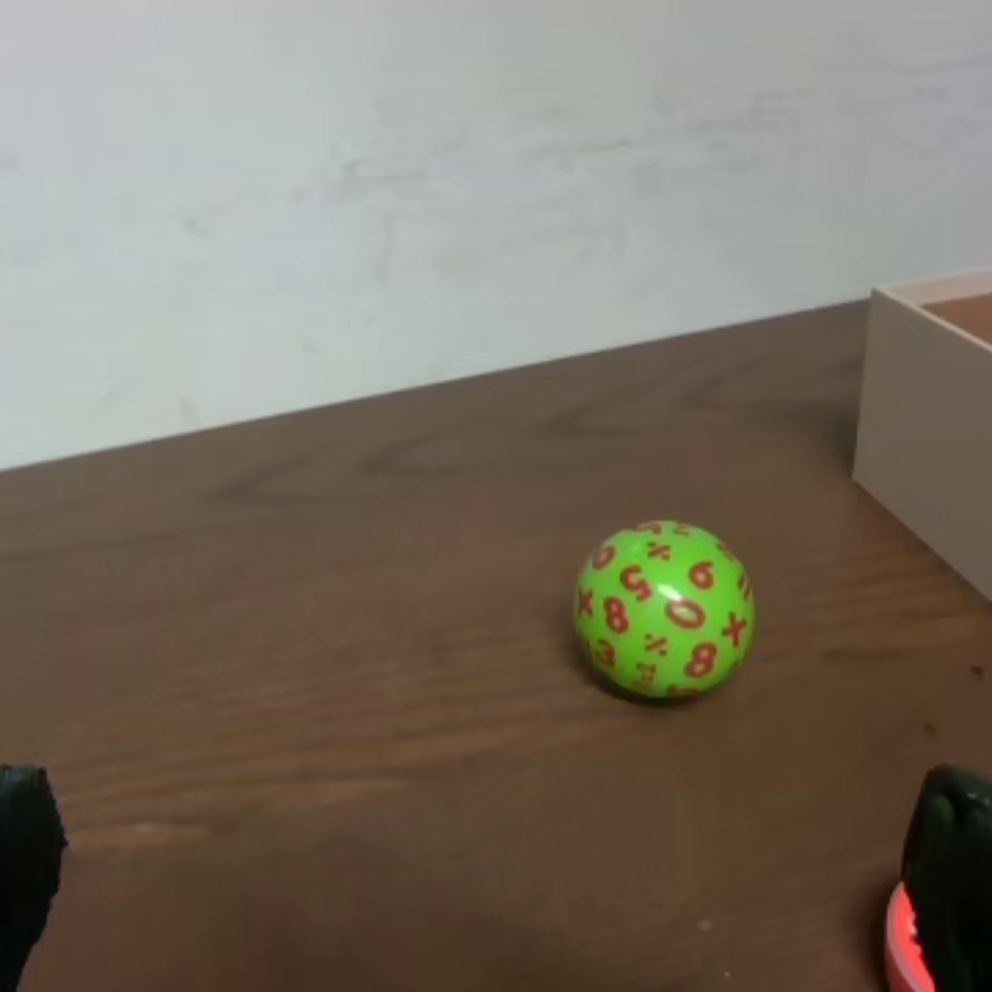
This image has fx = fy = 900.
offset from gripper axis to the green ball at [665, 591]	6.9 cm to the right, 9.2 cm down
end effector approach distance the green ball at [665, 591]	19.3 cm
